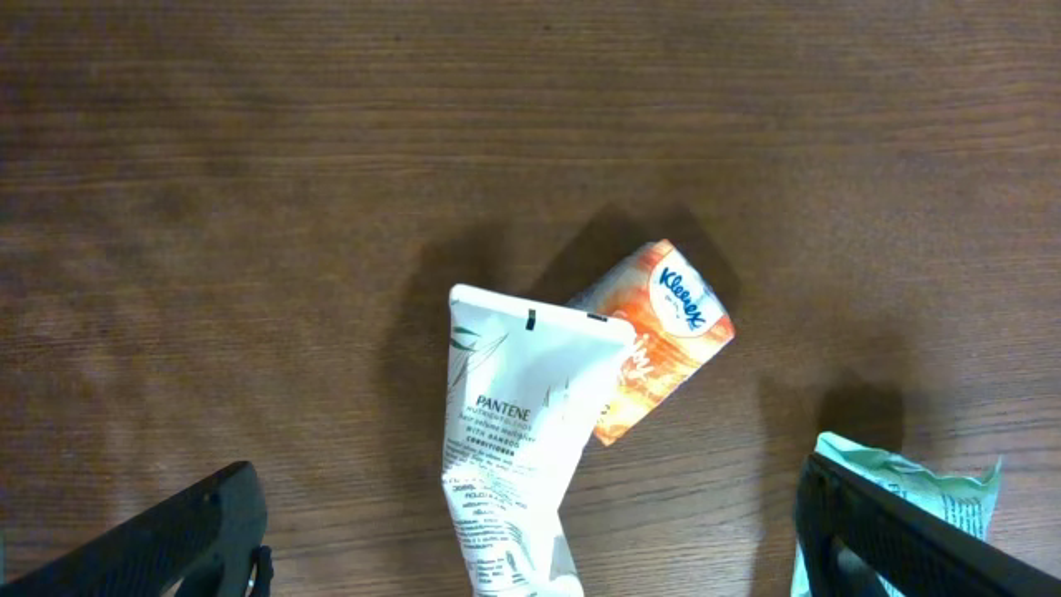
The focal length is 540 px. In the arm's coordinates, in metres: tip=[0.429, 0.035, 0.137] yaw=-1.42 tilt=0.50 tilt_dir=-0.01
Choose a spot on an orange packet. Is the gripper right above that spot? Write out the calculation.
Orange packet: pixel (654, 292)
Spot straight below the gripper: (504, 402)
Offset right in the picture ≈ 0.061 m
Offset up in the picture ≈ 0.042 m
Picture right, in the arm's axes = (cos(yaw), sin(yaw)) = (cos(-1.42), sin(-1.42)) = (0.150, -0.989)
Picture up, in the arm's axes = (-sin(yaw), cos(yaw)) = (0.989, 0.150)
Move = offset right × picture right + offset up × picture up = 0.061 × (0.150, -0.989) + 0.042 × (0.989, 0.150) = (0.051, -0.054) m
New position = tip + move = (0.429, 0.035) + (0.051, -0.054) = (0.480, -0.019) m
Length of the move = √(0.051² + (-0.054)²) = 0.074 m
Lined up (within 0.02 m)? 0.074 ≥ 0.02, so no
